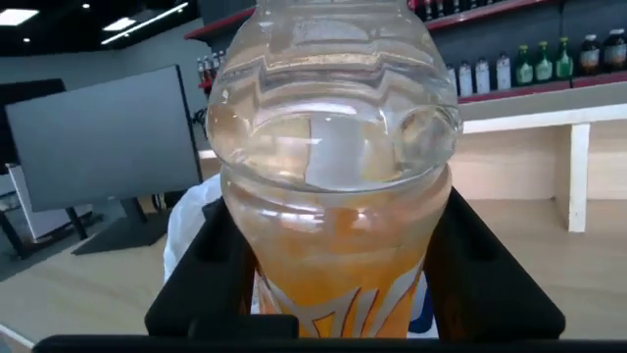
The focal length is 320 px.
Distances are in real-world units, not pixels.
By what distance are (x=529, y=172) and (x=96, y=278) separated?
83.7 cm

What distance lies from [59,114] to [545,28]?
208.8 centimetres

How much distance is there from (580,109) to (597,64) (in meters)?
1.500

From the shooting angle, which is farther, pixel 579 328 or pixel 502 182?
pixel 502 182

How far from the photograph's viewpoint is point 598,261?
1.280 ft

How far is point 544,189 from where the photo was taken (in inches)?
21.58

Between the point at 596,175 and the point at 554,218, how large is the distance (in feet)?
0.337

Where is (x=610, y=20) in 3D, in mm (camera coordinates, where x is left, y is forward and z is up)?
(-1405, 1512, 744)

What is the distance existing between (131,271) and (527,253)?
2.235ft

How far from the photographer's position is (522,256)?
0.427m

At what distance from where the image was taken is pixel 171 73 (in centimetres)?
75.4

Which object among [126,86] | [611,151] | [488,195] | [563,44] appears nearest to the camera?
[611,151]

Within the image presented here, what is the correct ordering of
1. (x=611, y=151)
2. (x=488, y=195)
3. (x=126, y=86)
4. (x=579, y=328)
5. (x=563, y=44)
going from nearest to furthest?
1. (x=579, y=328)
2. (x=611, y=151)
3. (x=488, y=195)
4. (x=126, y=86)
5. (x=563, y=44)

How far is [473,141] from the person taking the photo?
58.5 cm

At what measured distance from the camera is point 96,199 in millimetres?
864

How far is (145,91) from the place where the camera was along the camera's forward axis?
78.4 cm

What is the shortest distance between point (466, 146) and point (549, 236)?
206 millimetres

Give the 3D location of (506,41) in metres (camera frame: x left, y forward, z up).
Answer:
(-1.045, 1.717, 0.731)

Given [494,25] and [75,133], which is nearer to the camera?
[75,133]

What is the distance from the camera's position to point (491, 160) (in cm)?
58.4

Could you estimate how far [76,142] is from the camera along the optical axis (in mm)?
827

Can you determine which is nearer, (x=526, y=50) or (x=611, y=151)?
(x=611, y=151)

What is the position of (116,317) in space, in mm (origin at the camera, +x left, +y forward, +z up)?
(308, 501, -218)
